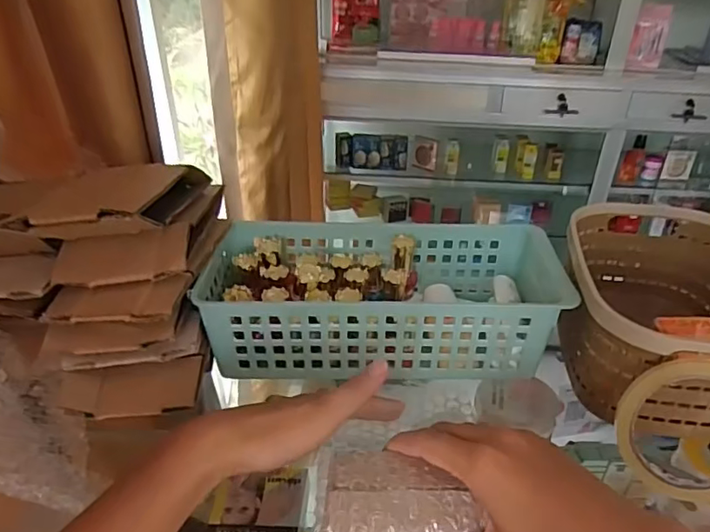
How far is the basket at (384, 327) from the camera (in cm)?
50.3
